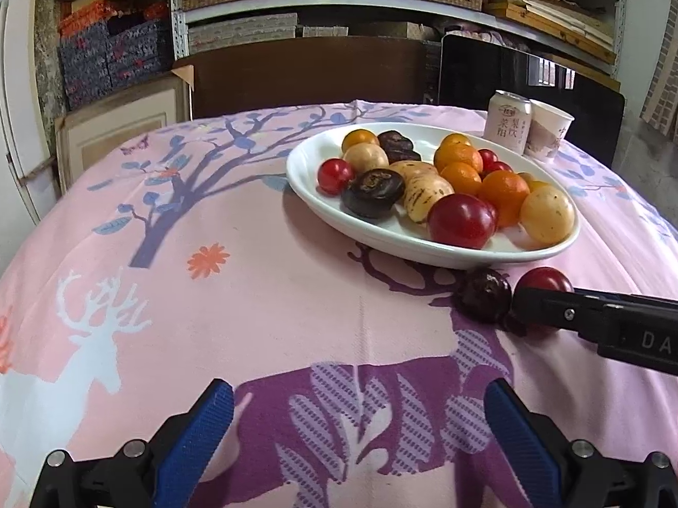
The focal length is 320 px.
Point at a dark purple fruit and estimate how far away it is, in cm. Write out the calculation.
Pixel: (482, 297)
Opposite edges: (478, 322), (489, 267)
Apparent span = sqrt((489 - 478)**2 + (322 - 267)**2) = 56 px
True span ~ 3.1 cm
Distance = focal length * true span / apparent span = 320 * 3.1 / 56 = 17.7 cm
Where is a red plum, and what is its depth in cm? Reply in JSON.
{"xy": [544, 277], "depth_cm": 15.5}
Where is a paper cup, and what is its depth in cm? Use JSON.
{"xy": [549, 129], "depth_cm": 34.7}
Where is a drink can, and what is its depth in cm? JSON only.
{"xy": [508, 121], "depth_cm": 35.0}
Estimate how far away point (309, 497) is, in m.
0.11
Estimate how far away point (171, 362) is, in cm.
14.7
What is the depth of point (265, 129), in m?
0.39
